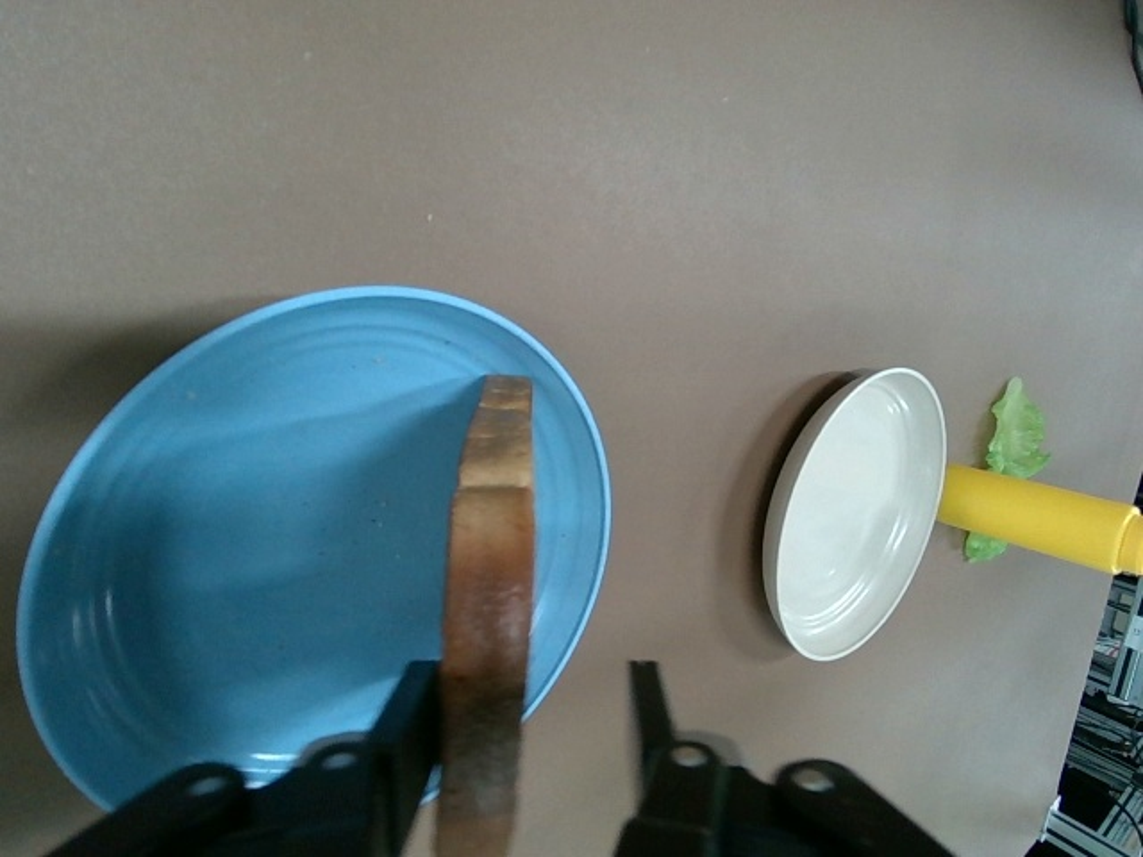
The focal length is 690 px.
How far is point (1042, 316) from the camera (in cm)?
63.3
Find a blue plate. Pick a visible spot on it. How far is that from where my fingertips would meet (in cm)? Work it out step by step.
Where the fingertips would meet: at (533, 697), depth ≈ 16.4 cm
Blue plate: at (233, 593), depth ≈ 22.3 cm
Forward = object depth − fingertip depth = 22.3 − 16.4 = 5.9 cm
Right of the fingertips ≈ -10.1 cm
Down from the fingertips ≈ -1.1 cm
Distance = √(forward² + right² + down²) = √(5.9² + (-10.1)² + (-1.1)²) = 11.7 cm
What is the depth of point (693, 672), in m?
0.407
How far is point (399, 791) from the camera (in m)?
0.127
